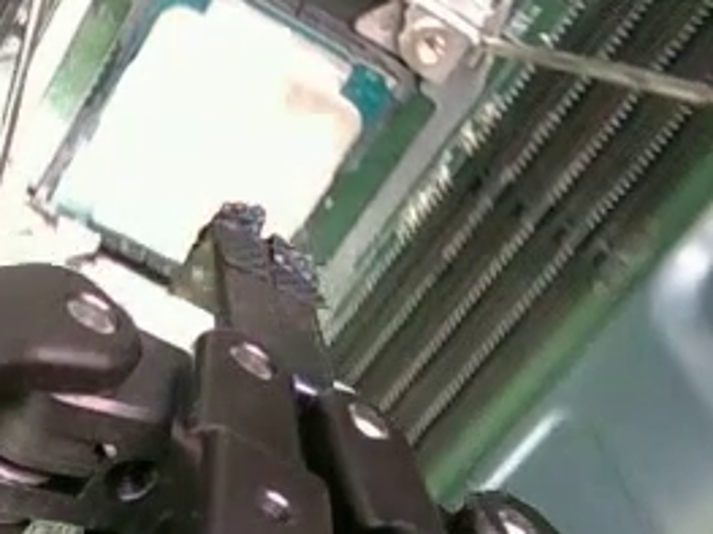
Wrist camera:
Estimate the camera's range to the surface at (294, 296). In inches, please. Number only. -> 6.0
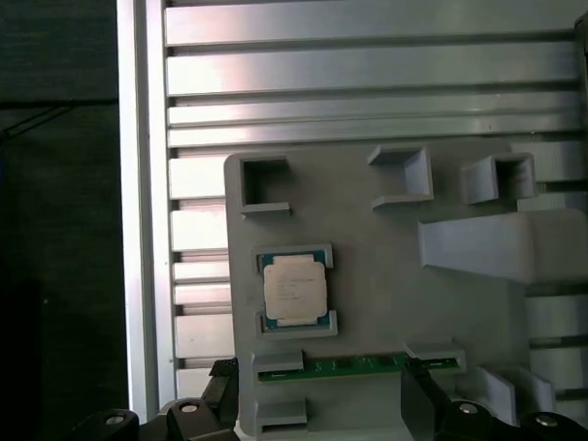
Estimate the camera's range to the green memory stick at (333, 365). In inches, please. Number only. -> 10.6
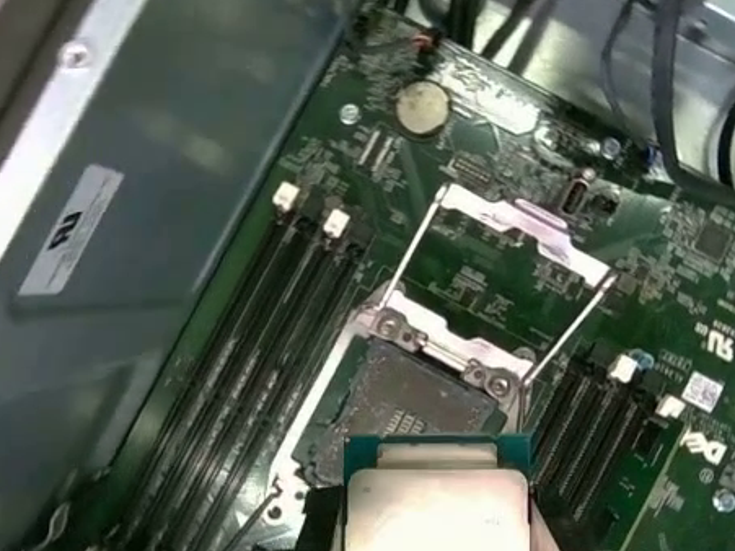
Estimate the camera's range to the open socket at (413, 390). In inches, please. Number only. -> 9.5
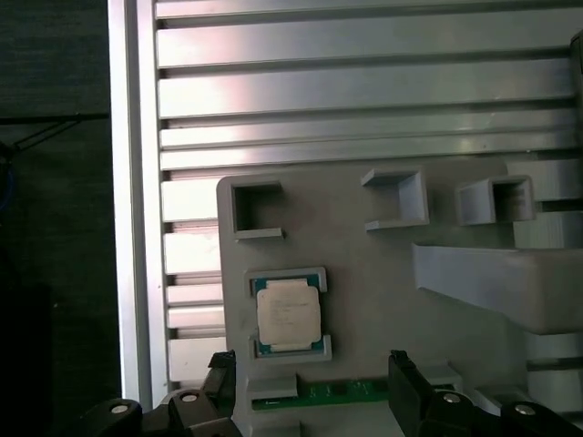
Estimate the camera's range to the surface at (359, 159). In inches, please. Number only. -> 10.9
